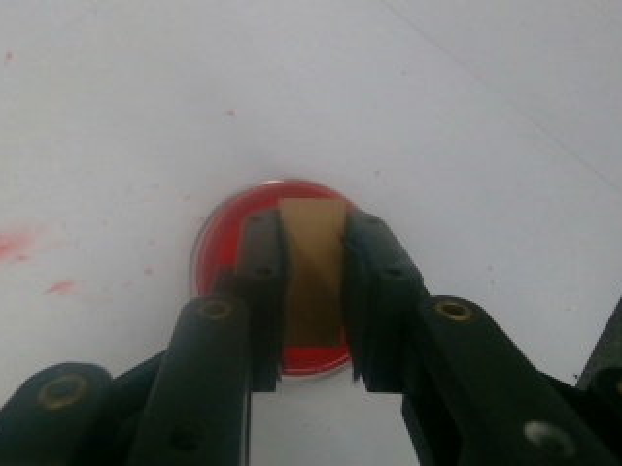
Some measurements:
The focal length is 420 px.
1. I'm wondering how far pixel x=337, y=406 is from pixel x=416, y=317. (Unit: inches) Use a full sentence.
Measured in 3D, the distance from pixel x=416, y=317 to pixel x=337, y=406 is 4.3 inches.
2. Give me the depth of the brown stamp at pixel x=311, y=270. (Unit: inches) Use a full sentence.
The distance between the lens and the brown stamp at pixel x=311, y=270 is 3.9 inches.
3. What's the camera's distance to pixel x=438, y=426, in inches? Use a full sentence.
The camera depth at pixel x=438, y=426 is 2.6 inches.
